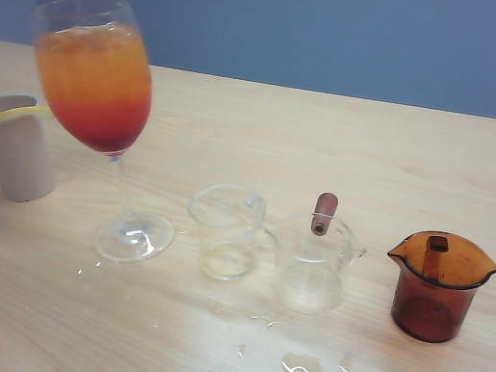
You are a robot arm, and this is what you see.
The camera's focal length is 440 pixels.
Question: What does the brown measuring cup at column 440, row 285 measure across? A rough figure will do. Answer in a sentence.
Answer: The brown measuring cup at column 440, row 285 measures 6cm across.

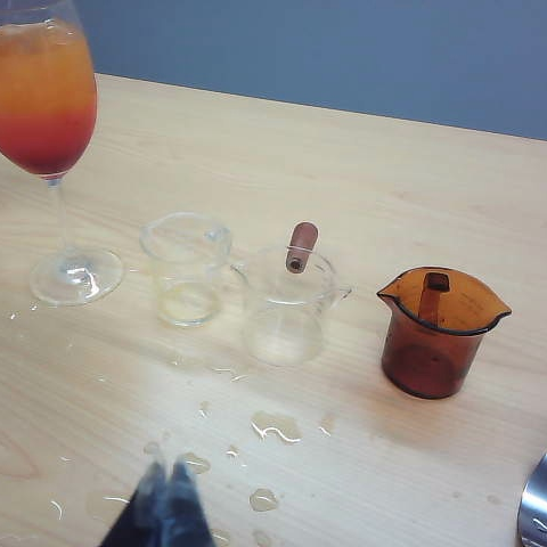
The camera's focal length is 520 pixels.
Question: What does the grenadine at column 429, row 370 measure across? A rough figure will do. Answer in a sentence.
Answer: The grenadine at column 429, row 370 measures 6cm across.

